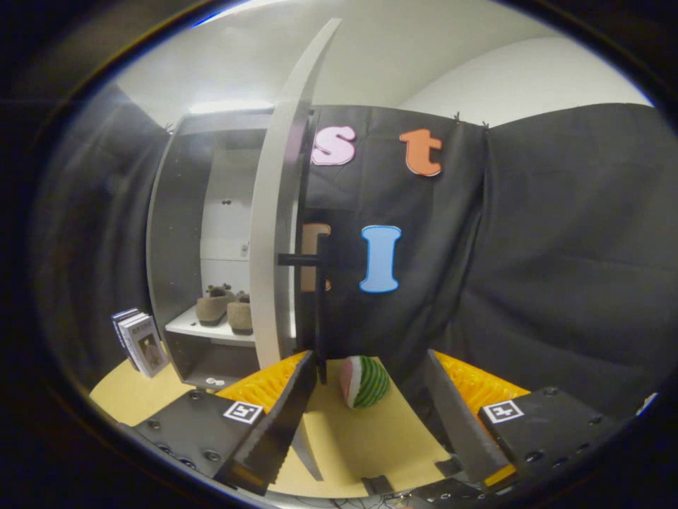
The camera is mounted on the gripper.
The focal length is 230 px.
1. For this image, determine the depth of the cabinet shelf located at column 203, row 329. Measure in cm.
Roughly 44.8 centimetres from the viewpoint.
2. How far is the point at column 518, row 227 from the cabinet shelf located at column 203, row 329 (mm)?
About 975 millimetres.
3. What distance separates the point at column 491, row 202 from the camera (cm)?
It's about 72.4 centimetres away.
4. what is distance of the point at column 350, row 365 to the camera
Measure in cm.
Roughly 66.4 centimetres from the viewpoint.
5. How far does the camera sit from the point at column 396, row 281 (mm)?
I'd estimate 858 millimetres.
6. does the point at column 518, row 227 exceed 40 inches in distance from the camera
Nope
